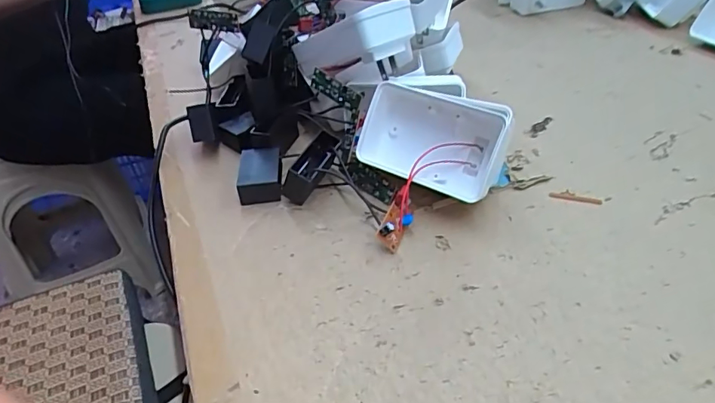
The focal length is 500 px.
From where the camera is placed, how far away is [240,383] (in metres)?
0.24

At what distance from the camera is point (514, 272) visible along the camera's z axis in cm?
28.3

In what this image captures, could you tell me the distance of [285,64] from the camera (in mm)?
422

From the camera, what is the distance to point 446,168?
1.077ft

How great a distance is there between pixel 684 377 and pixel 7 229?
1286 mm

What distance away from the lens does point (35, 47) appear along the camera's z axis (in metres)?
0.92

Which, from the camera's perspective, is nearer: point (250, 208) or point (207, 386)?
point (207, 386)

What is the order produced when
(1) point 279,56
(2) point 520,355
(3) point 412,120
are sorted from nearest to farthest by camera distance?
1. (2) point 520,355
2. (3) point 412,120
3. (1) point 279,56

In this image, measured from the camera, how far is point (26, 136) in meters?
1.01

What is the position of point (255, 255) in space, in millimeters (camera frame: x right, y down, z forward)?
(-64, 34, 314)

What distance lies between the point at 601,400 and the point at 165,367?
56.0cm

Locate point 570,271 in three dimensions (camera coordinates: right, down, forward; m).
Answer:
(0.118, 0.039, 0.279)

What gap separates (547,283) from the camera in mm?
273

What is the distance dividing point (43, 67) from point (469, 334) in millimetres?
964

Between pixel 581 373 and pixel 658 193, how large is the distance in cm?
15.6

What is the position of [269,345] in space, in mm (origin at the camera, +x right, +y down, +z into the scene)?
(-45, 73, 257)

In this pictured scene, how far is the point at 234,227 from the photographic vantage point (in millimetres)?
338

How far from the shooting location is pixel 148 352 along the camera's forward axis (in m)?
0.65

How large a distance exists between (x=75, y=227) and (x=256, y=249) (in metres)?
1.54

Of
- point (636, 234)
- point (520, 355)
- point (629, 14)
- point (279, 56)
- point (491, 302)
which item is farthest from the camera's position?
point (629, 14)

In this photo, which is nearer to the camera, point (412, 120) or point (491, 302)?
point (491, 302)
